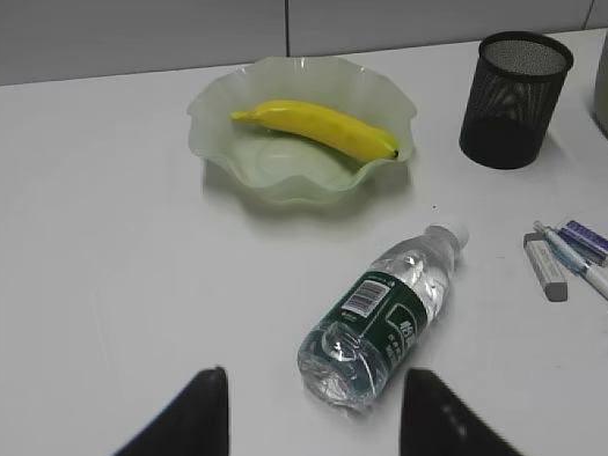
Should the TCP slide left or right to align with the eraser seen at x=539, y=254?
Right.
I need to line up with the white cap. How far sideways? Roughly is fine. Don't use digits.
Right: one hundred seventeen millimetres.
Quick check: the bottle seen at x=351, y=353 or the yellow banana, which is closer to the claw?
The bottle.
